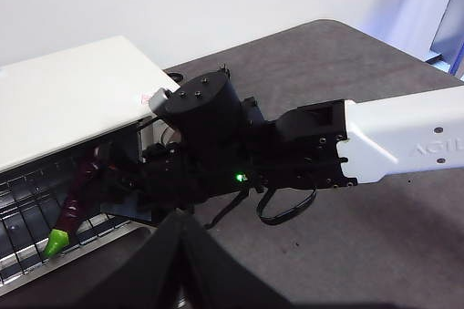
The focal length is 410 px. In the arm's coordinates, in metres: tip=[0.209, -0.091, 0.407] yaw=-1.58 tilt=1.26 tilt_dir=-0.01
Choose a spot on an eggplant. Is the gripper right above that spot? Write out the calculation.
Eggplant: at (77, 198)
Going straight down, the gripper lands: below the image
Error right in the image ~ -0.132 m
Error up in the image ~ 0.287 m
Image right, in the arm's axes = (cos(yaw), sin(yaw)) = (cos(-1.58), sin(-1.58)) = (-0.009, -1.000)
Image up, in the arm's axes = (-sin(yaw), cos(yaw)) = (1.000, -0.009)
Move = error right * image right + error up * image up = -0.132 * (-0.009, -1.000) + 0.287 * (1.000, -0.009) = (0.288, 0.129) m
Target = tip + move = (0.209, -0.091) + (0.288, 0.129) = (0.497, 0.038) m
Length of the move = sqrt(0.288**2 + 0.129**2) = 0.316 m
Lined up (within 0.02 m)? 0.316 >= 0.02, so no
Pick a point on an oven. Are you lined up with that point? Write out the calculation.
Oven: at (19, 115)
Going straight down, the gripper lands: below the image
Error right in the image ~ -0.194 m
Error up in the image ~ 0.332 m
Image right, in the arm's axes = (cos(yaw), sin(yaw)) = (cos(-1.58), sin(-1.58)) = (-0.009, -1.000)
Image up, in the arm's axes = (-sin(yaw), cos(yaw)) = (1.000, -0.009)
Move = error right * image right + error up * image up = -0.194 * (-0.009, -1.000) + 0.332 * (1.000, -0.009) = (0.334, 0.191) m
Target = tip + move = (0.209, -0.091) + (0.334, 0.191) = (0.543, 0.100) m
Length of the move = sqrt(0.334**2 + 0.191**2) = 0.385 m
Lined up (within 0.02 m)? 0.385 >= 0.02, so no
